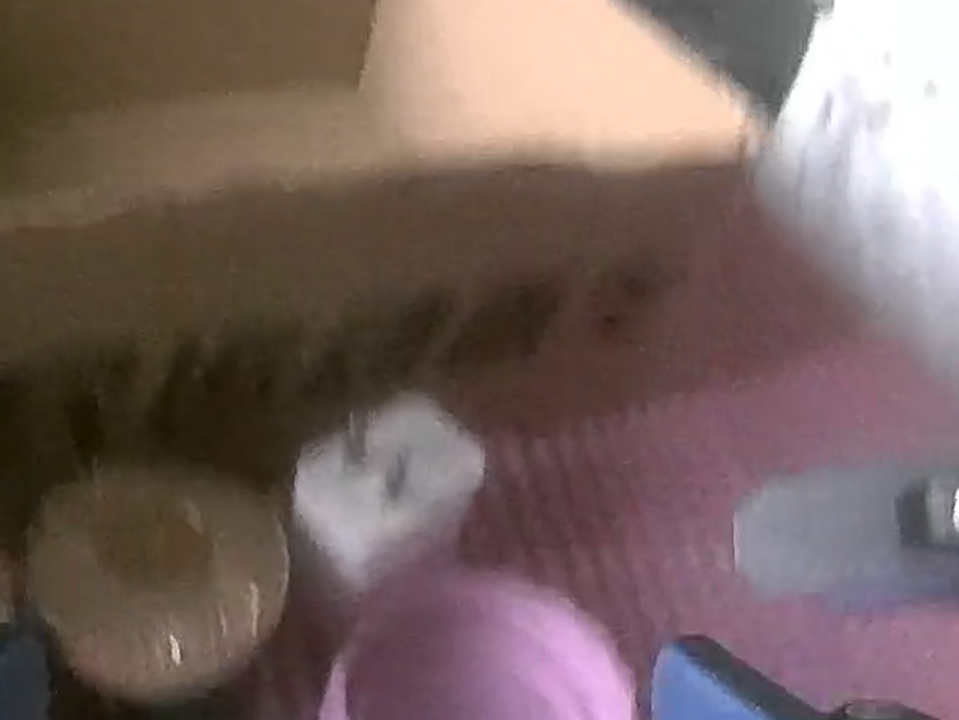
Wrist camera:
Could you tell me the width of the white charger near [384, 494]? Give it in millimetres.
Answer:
roughly 48 mm
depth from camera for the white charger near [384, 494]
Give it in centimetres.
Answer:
Roughly 24.2 cm from the viewpoint.
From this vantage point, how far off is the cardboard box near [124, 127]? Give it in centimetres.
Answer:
It's 41.3 cm away.
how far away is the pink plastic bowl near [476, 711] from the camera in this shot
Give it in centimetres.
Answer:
It's roughly 25.6 cm from the lens.
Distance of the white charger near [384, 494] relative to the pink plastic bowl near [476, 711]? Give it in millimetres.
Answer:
Around 59 mm, point to point.
